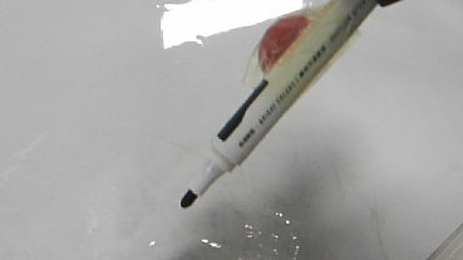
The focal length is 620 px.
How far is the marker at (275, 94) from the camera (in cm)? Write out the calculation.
Real size ≈ 1.4 cm
Opposite edges: (261, 82), (289, 106)
Size in the image = √((289 - 261)² + (106 - 82)²) = 37 px
Distance from the camera = focal length × real size / size in the image = 620 × 1.4 / 37 = 23.5 cm
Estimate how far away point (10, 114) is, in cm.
25.1
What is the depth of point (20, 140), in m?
0.25
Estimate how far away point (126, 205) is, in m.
0.27
